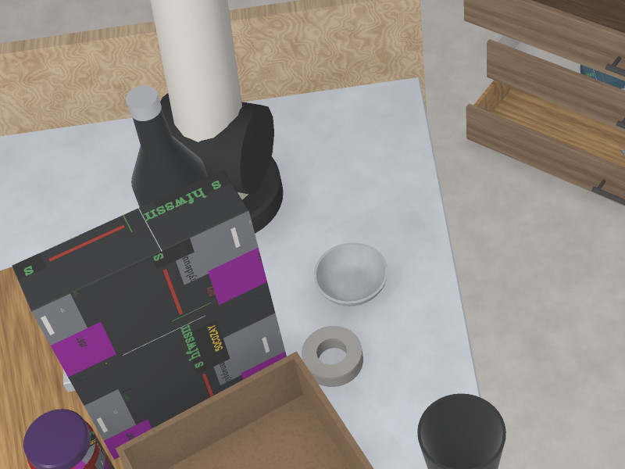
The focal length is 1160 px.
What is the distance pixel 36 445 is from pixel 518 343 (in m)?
1.305

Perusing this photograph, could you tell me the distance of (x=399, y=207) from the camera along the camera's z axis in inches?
53.11

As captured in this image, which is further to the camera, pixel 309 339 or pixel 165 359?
pixel 309 339

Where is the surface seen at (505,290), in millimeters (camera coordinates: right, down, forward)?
(383, 111, 2294)

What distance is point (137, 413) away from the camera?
1153 millimetres

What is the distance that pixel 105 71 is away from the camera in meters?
1.476

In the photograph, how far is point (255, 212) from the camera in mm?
1326

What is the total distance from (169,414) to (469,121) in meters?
1.452

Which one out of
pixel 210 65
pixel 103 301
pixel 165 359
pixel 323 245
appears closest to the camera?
pixel 103 301

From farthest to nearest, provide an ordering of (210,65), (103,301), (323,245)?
(323,245) → (210,65) → (103,301)

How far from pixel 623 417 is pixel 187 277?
128.9 centimetres

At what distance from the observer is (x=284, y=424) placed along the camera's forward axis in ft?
3.903

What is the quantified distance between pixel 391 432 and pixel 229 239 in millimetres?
288

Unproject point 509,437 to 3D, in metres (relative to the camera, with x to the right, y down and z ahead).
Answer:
(0.358, 0.368, 2.100)

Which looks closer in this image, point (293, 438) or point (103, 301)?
point (103, 301)

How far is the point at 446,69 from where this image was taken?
2684 millimetres

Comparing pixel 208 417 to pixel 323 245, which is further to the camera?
pixel 323 245

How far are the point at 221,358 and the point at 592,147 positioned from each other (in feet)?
4.996

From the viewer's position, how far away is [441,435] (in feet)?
3.608

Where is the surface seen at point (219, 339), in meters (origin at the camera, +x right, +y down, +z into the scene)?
(-0.091, 0.102, 1.128)

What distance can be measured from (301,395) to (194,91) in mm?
336

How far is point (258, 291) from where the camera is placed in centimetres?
110.3

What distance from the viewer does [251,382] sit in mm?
1144
